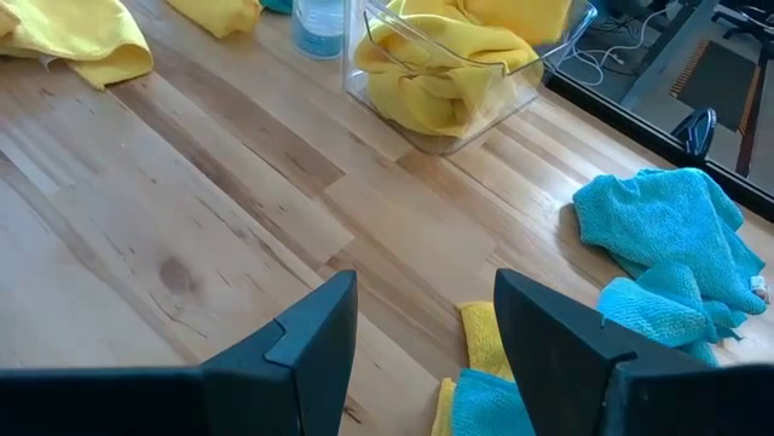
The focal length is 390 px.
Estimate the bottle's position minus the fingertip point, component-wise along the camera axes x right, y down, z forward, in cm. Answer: [-9.0, -21.1, 30.6]
